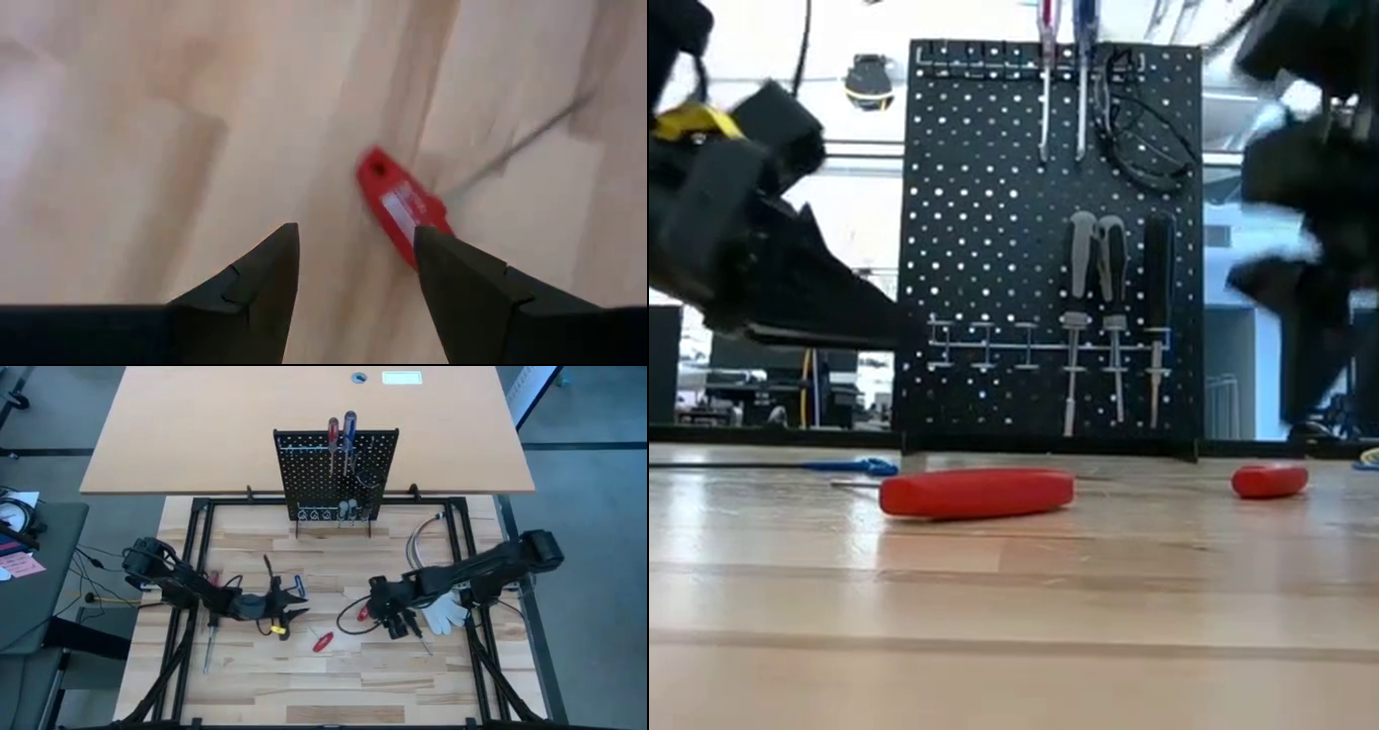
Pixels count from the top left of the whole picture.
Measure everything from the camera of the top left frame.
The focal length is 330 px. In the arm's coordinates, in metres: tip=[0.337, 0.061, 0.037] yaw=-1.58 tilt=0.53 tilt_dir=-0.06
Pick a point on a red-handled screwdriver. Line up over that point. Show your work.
Red-handled screwdriver: at (401, 206)
Going straight down, the gripper lands at: (349, 238)
Offset right in the image ≈ 0.020 m
Offset up in the image ≈ 0.013 m
Image right, in the arm's axes = (cos(yaw), sin(yaw)) = (cos(-1.58), sin(-1.58)) = (-0.009, -1.000)
Image up, in the arm's axes = (-sin(yaw), cos(yaw)) = (1.000, -0.009)
Move = offset right × image right + offset up × image up = 0.020 × (-0.009, -1.000) + 0.013 × (1.000, -0.009) = (0.013, -0.020) m
New position = tip + move = (0.337, 0.061) + (0.013, -0.020) = (0.350, 0.041) m
Length of the move = √(0.013² + (-0.020)²) = 0.024 m
Lined up already (within 0.02 m)? 0.024 ≥ 0.02, so no
